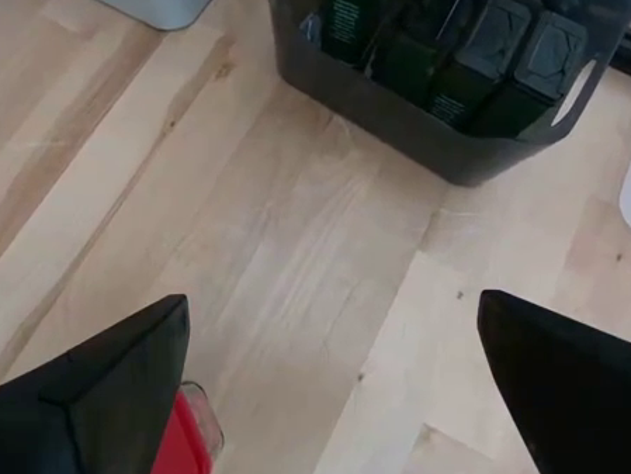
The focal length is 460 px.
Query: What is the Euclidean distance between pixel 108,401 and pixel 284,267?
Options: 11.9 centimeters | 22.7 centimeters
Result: 22.7 centimeters
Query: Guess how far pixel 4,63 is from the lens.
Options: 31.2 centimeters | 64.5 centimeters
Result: 31.2 centimeters
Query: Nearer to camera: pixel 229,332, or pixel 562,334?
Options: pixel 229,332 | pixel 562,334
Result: pixel 562,334
